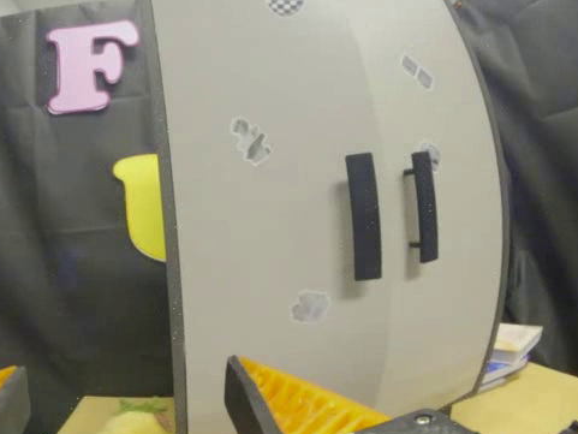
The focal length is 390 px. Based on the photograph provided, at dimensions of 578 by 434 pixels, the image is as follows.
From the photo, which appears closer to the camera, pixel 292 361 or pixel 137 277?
pixel 292 361

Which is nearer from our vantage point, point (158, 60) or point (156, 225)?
point (158, 60)

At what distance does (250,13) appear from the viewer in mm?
508

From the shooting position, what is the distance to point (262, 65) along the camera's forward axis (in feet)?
1.660

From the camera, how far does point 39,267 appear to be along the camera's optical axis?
3.203 ft

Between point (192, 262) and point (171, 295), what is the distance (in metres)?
0.066

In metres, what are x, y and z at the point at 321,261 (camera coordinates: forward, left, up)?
(0.506, -0.045, -0.065)

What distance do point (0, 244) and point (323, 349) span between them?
1.010m

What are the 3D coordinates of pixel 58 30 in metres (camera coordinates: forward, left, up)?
(1.071, 0.788, 0.796)

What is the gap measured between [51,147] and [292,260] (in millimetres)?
969

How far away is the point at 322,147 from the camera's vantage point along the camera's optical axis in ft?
1.664

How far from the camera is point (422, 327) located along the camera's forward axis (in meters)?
0.552

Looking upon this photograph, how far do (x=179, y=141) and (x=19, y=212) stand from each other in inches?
31.75

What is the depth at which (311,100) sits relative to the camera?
0.507 meters

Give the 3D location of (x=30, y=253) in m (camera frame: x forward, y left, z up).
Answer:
(0.968, 0.764, -0.145)

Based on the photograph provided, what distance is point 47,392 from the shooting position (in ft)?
3.208

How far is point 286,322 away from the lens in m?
0.510

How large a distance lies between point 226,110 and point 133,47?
38.03 inches

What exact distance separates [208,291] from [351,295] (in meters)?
0.196

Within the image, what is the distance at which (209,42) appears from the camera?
0.508m

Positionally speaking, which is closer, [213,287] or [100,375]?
[213,287]
